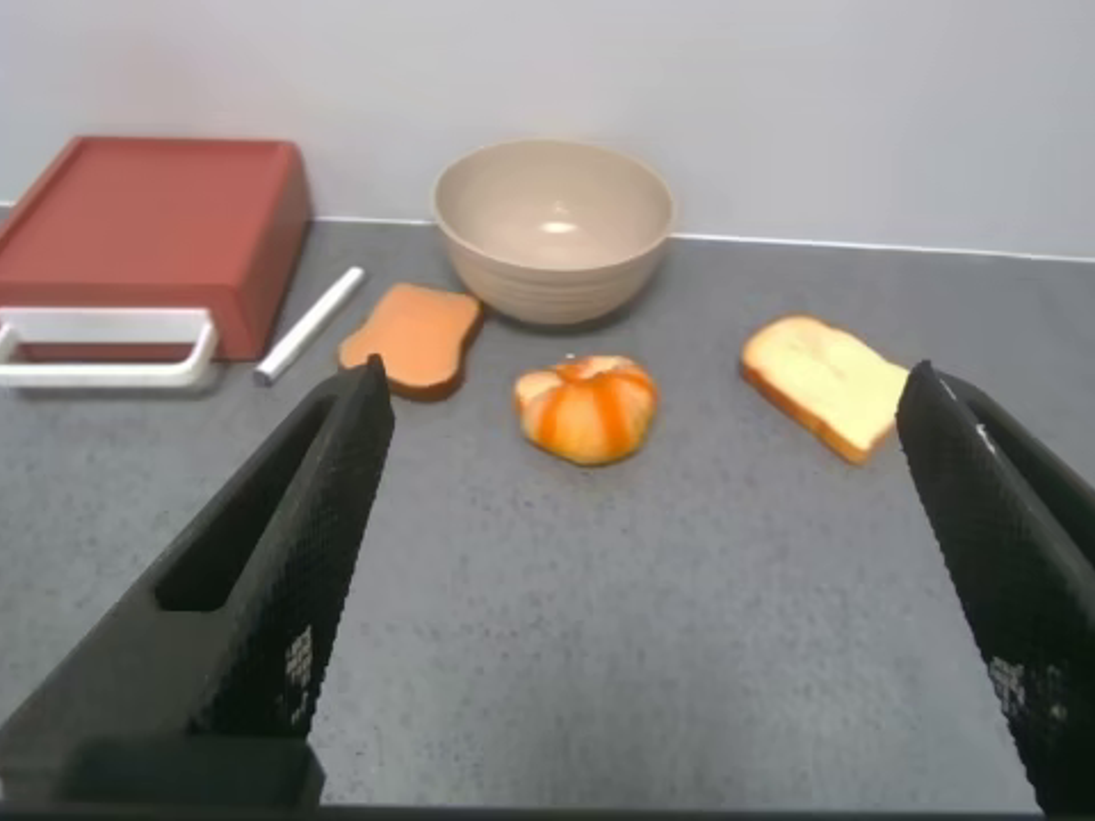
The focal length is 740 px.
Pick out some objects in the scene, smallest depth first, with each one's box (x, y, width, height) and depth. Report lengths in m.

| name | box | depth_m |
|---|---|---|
| orange striped bread bun | [513, 356, 144, 109] | 0.515 |
| brown toast slice | [340, 283, 141, 118] | 0.586 |
| white marker | [256, 267, 109, 118] | 0.587 |
| yellow bread slice | [741, 315, 167, 150] | 0.588 |
| beige bowl | [433, 139, 242, 185] | 0.682 |

